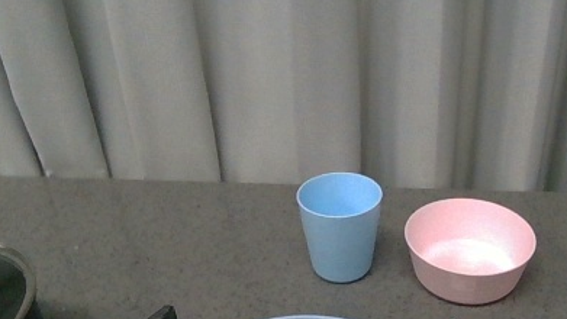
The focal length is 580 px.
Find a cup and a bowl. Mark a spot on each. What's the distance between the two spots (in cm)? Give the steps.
Cup: at (338, 202), depth ≈ 56.2 cm
Bowl: at (470, 245), depth ≈ 57.9 cm
Offset in the image plane ≈ 13.9 cm
Depth offset = 57.9 - 56.2 = 1.7 cm
Straight-line distance = sqrt(offset in the image plane^2 + depth offset^2) = sqrt(13.9^2 + 1.7^2) = 14.0 cm
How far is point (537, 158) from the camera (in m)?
0.679
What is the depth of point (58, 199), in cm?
68.3
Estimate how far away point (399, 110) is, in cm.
65.9
